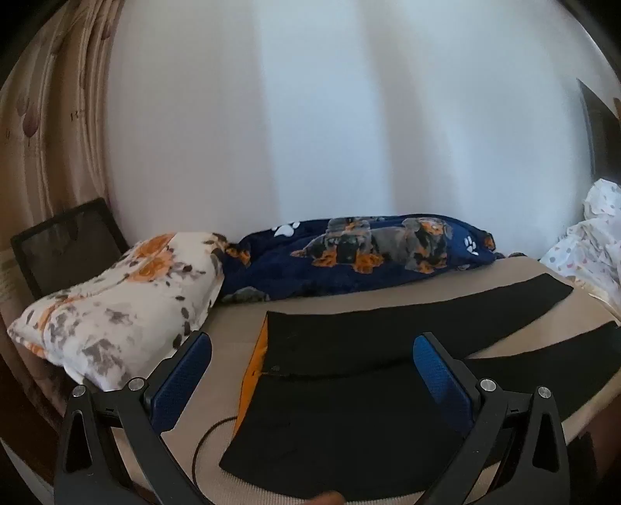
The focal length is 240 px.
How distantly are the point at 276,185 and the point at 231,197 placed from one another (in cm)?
15.3

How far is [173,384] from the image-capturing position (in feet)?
0.229

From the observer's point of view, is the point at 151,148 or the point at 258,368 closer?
the point at 258,368

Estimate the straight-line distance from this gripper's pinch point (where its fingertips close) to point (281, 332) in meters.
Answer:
0.349

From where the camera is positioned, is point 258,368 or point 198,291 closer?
point 258,368

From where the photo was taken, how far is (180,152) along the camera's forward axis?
26.18 inches

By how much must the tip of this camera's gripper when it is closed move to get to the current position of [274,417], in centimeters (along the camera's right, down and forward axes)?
(-4.9, 16.7, 13.2)

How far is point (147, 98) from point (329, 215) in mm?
847

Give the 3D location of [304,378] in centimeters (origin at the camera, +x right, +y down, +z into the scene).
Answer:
(-1.1, 17.4, 32.9)

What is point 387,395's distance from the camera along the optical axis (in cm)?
27.6

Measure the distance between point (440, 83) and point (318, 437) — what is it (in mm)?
969

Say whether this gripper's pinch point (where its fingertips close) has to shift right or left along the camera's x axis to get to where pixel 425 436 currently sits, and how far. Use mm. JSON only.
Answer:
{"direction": "right", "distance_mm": 137}

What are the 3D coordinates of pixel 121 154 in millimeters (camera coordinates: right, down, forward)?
(-766, -438, 658)

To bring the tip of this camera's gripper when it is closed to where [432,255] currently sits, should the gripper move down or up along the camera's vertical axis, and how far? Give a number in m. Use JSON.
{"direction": "up", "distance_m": 0.055}

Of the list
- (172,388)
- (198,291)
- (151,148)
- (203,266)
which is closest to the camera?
(172,388)

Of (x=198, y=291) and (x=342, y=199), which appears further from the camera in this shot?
(x=342, y=199)

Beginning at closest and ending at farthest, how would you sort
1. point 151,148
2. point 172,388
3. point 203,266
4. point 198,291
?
point 172,388 < point 198,291 < point 203,266 < point 151,148

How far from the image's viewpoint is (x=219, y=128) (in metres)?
0.640

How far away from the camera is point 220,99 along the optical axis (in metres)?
0.603

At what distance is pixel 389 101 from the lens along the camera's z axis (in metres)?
0.591

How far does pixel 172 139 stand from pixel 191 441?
861 mm

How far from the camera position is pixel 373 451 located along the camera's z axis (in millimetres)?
204

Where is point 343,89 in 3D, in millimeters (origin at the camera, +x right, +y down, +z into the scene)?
(97, -531, 588)

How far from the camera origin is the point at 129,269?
1.575ft

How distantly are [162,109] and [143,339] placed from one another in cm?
79.4

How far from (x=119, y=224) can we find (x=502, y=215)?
154.3 cm

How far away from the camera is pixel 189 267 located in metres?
0.545
